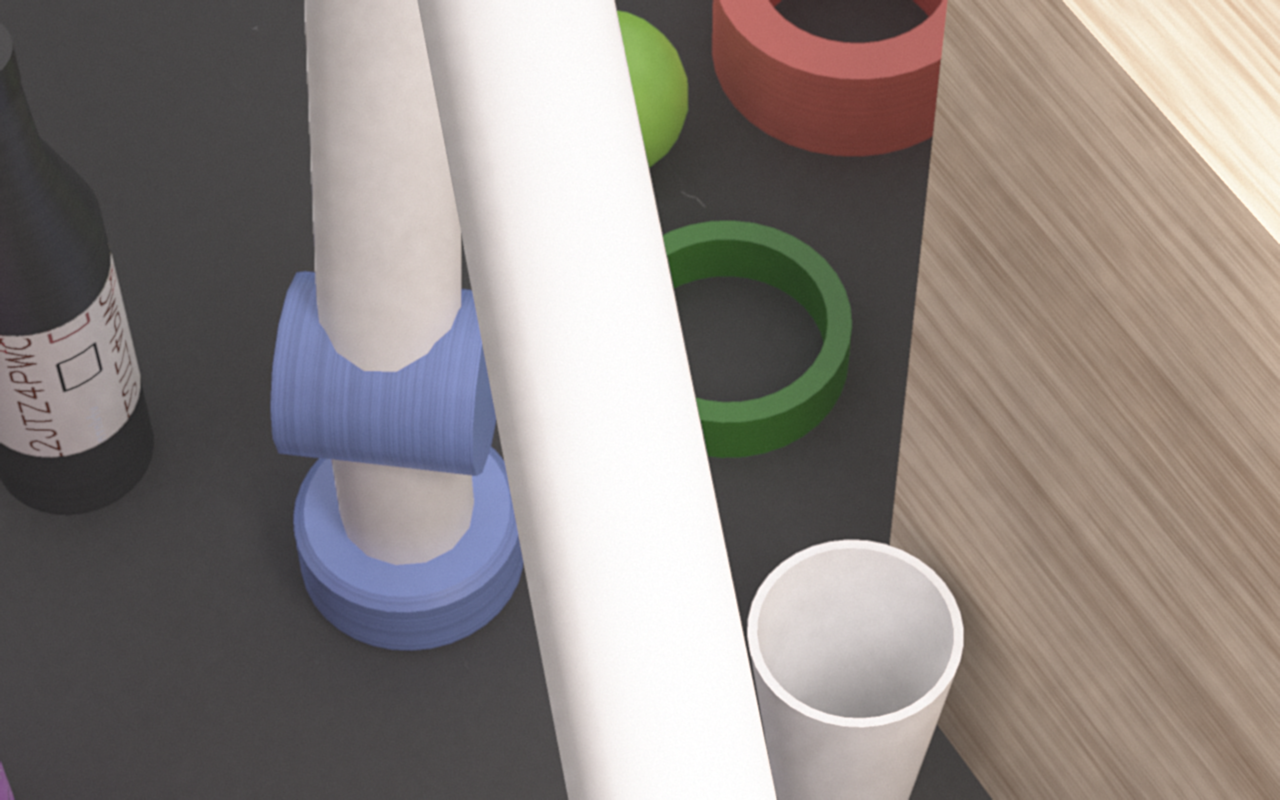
Compute the depth of the cup at (851, 664) in camera coordinates. (Unit: cm) roughly 113.7 cm
What distance separates point (465, 276) from the camera? (Unit: cm) roughly 127.7 cm
Estimate depth: point (5, 708). (Unit: cm) roughly 117.0 cm
For this image, determine the depth of point (782, 771). (Unit: cm) roughly 111.2 cm
